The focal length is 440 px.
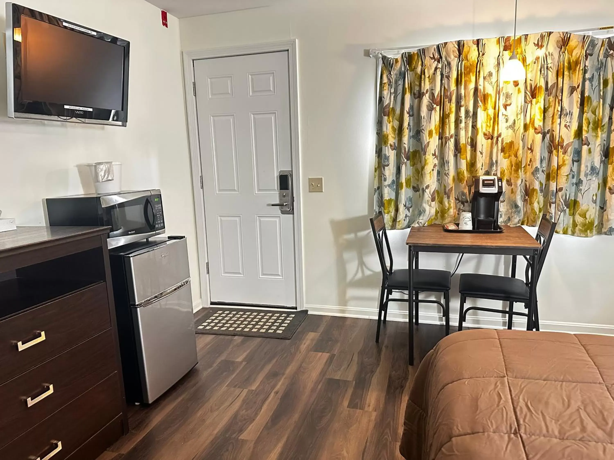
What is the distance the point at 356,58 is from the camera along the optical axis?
3277 millimetres

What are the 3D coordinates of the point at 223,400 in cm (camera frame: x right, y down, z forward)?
(-46, 95, 245)

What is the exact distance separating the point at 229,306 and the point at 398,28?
262 centimetres

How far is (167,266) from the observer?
8.25 feet

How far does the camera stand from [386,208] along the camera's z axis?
3.29 metres

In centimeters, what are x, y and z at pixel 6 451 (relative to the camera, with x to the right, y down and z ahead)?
(-107, 79, 156)

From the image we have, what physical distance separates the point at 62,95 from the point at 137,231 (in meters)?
0.78

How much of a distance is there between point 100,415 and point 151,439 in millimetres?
281

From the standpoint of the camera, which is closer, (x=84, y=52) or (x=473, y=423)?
(x=473, y=423)

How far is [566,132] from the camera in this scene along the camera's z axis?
9.40 ft

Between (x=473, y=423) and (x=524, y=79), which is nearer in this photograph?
(x=473, y=423)

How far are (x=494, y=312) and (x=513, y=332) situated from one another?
1.33m

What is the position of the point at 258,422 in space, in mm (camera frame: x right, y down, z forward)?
(-248, 980, 2242)

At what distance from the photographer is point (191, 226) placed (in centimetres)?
379

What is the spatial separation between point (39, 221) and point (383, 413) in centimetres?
207

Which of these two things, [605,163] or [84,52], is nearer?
[84,52]

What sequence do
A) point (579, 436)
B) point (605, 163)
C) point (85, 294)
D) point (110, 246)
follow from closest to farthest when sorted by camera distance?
point (579, 436)
point (85, 294)
point (110, 246)
point (605, 163)

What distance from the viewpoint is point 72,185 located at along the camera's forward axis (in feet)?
8.39

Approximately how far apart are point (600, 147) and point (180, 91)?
3.11m

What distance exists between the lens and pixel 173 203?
3.54m

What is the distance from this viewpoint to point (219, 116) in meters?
3.65

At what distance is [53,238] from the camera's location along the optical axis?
5.67 ft

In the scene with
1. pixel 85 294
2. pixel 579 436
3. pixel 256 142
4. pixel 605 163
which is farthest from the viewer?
pixel 256 142
